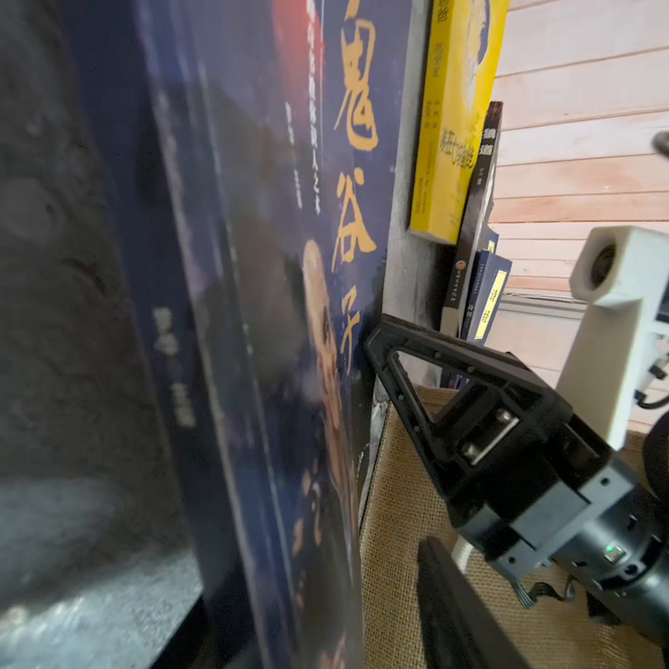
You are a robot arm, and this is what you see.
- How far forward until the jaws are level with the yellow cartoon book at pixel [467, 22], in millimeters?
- 238 mm
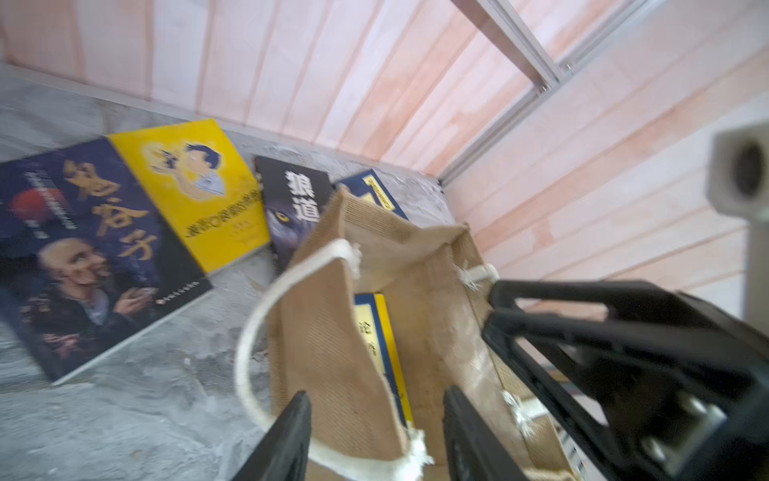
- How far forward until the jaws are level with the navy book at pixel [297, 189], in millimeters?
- 394 mm
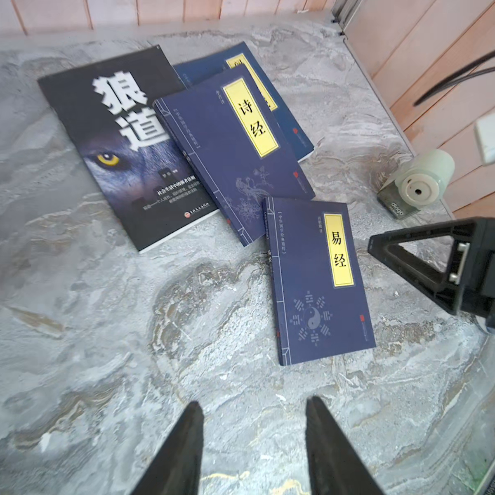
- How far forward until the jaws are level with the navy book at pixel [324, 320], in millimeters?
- 198 mm
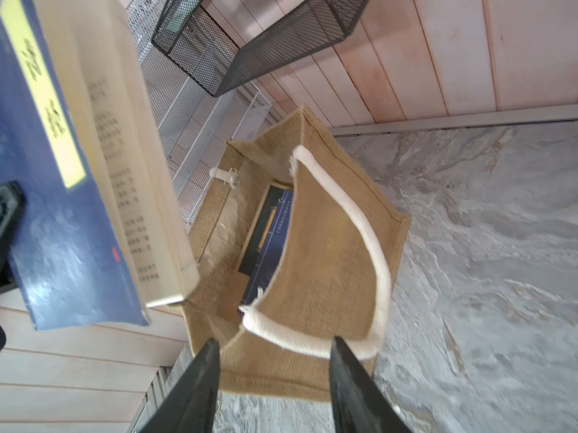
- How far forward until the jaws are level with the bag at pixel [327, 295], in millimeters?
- 137 mm
